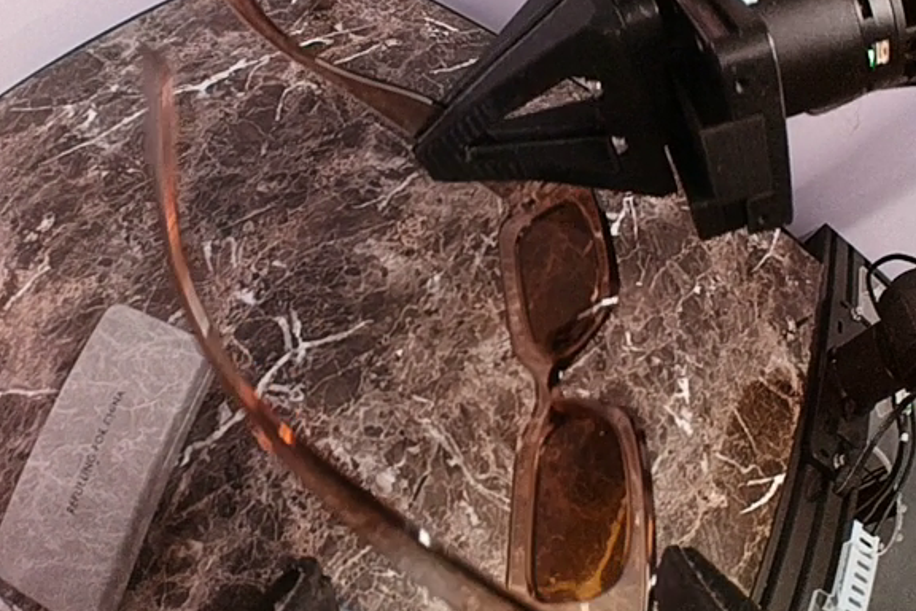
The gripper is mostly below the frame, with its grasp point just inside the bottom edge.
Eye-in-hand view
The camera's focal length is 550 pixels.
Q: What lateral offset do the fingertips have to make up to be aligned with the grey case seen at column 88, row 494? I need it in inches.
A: For the grey case seen at column 88, row 494: 7.4in to the left.
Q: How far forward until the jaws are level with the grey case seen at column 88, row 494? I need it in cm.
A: The grey case seen at column 88, row 494 is 7.8cm ahead.
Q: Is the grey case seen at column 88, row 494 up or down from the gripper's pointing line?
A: In the tool frame, pointing straight at the grey case seen at column 88, row 494 requires the gripper to move down.
